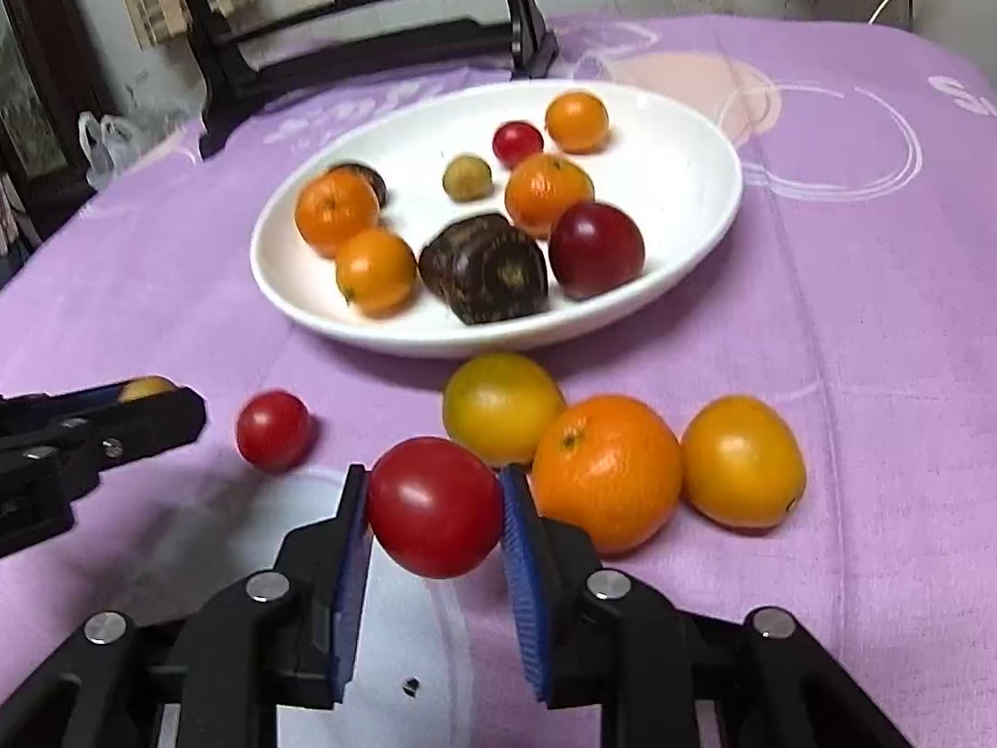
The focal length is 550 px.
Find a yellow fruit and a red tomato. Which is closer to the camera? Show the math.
Yellow fruit: pixel (743, 470), depth ≈ 13.2 cm
Red tomato: pixel (434, 503), depth ≈ 10.5 cm
Depths: 10.5 < 13.2
Closer to the camera: red tomato
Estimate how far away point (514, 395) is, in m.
0.171
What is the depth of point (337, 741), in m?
0.130
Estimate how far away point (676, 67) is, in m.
0.361
